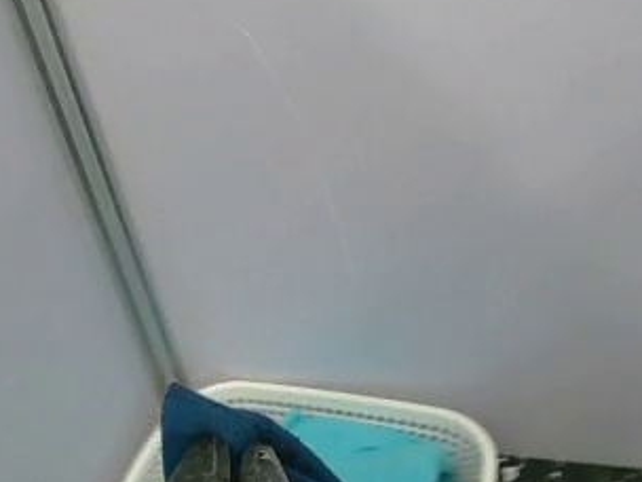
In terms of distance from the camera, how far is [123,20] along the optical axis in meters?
0.689

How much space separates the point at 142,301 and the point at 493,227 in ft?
1.193

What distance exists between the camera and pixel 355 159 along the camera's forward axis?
71.2cm

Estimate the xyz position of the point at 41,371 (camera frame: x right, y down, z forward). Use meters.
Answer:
(-0.250, 0.115, 0.711)

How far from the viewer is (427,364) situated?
0.828m

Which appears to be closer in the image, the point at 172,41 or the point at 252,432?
the point at 252,432

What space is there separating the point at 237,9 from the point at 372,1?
0.349ft

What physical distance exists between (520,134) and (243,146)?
23.1 centimetres

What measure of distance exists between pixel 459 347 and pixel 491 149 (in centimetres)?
21.7

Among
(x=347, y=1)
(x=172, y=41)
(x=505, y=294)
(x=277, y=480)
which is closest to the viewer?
(x=277, y=480)

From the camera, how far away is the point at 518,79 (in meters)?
0.637

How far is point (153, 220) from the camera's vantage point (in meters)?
0.810

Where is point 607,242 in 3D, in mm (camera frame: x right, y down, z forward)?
(232, 3, 697)

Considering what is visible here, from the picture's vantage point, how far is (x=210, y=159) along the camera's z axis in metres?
0.750

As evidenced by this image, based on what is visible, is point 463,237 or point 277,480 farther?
point 463,237

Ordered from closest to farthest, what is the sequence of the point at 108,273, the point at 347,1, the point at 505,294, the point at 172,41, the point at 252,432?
the point at 252,432 → the point at 347,1 → the point at 172,41 → the point at 505,294 → the point at 108,273

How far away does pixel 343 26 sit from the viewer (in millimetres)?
647

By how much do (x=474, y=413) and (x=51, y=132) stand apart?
498mm

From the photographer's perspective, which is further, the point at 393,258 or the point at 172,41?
the point at 393,258

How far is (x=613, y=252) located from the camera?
70.0 cm

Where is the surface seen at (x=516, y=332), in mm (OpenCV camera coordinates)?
(180, 87, 776)

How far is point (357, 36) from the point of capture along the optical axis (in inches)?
25.54

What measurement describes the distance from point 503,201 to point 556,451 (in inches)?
12.15
